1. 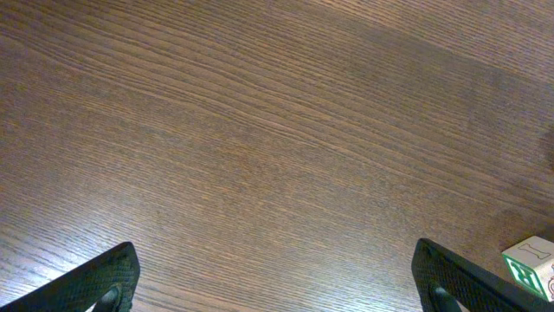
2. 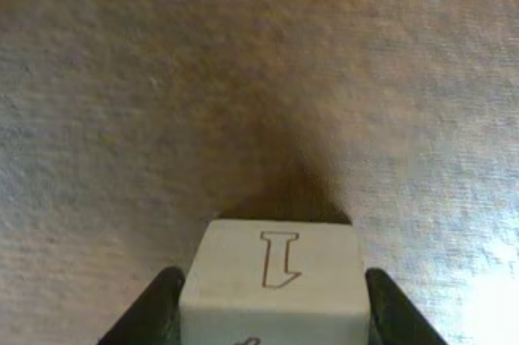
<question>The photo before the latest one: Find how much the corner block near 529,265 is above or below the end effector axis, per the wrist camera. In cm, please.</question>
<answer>Target offset 9 centimeters down.</answer>
